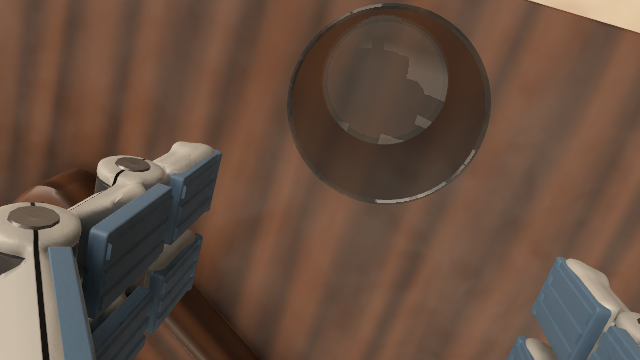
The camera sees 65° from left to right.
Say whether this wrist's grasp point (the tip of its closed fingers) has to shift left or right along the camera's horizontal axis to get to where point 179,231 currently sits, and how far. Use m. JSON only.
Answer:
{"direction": "left", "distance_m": 0.048}

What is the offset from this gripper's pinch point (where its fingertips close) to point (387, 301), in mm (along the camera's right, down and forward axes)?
(27, 40, 148)

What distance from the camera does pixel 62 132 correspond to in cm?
28.4

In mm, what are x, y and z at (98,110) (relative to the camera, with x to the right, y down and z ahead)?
(-122, -38, 278)

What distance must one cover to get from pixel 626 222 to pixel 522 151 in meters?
0.067

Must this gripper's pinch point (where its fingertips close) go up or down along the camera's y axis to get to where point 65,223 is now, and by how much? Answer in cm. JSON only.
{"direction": "up", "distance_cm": 2.3}

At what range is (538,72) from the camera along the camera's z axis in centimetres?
24.7

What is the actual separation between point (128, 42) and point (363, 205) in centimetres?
15.1

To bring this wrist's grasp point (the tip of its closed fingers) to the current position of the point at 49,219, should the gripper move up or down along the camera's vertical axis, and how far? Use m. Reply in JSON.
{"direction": "up", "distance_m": 0.024}

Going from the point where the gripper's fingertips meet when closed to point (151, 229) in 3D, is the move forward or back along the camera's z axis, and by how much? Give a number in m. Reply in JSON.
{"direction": "back", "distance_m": 0.035}

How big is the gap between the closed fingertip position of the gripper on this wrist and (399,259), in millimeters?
144

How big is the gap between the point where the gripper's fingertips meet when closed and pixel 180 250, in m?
0.053

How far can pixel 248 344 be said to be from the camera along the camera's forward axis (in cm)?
31.3

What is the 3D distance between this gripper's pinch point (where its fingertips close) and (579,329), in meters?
0.056

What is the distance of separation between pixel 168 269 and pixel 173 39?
0.164 m

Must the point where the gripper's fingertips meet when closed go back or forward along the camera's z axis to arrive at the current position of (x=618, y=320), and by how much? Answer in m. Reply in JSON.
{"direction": "back", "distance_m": 0.028}

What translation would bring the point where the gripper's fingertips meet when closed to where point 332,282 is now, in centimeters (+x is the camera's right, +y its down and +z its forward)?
(-0.5, 2.9, 14.8)

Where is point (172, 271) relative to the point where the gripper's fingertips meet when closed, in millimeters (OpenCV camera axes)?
(-52, -6, -9)

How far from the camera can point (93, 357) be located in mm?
63

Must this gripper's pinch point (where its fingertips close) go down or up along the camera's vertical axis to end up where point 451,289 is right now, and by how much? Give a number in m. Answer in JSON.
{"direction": "down", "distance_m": 0.031}
